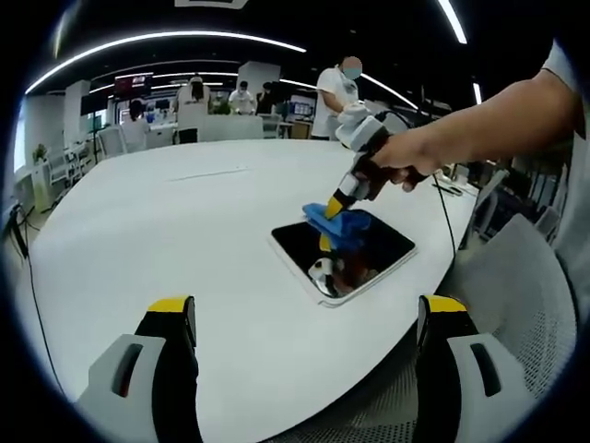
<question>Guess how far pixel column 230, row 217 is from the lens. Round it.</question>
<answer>36 centimeters.</answer>
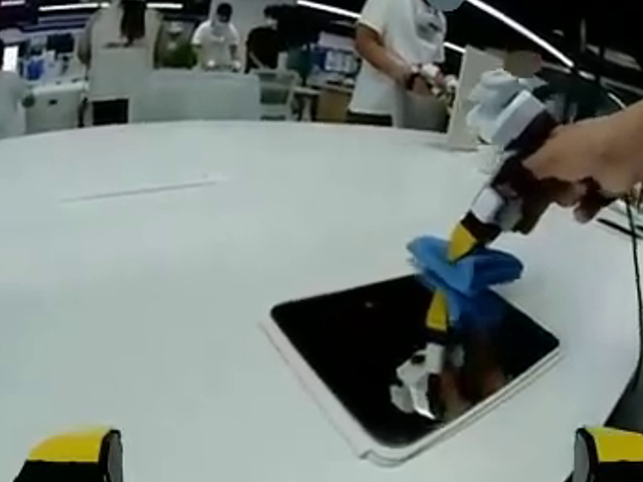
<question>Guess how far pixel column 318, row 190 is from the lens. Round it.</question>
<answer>69 centimeters.</answer>
